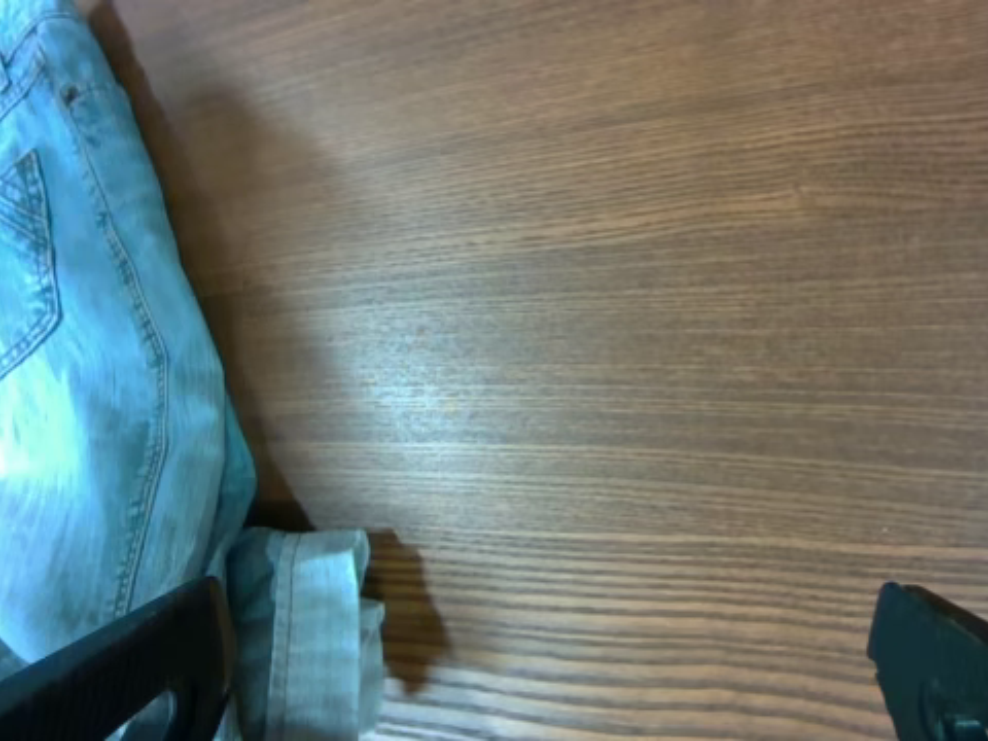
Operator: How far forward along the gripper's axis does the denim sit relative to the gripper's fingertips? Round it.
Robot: 18 cm
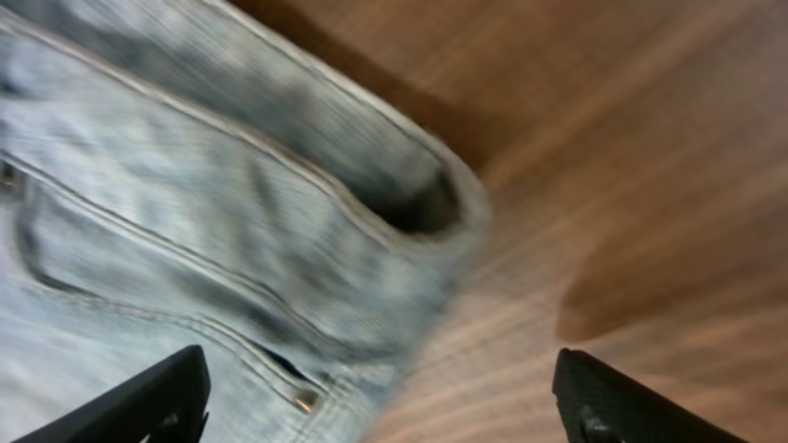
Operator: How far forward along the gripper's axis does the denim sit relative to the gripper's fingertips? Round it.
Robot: 3 cm
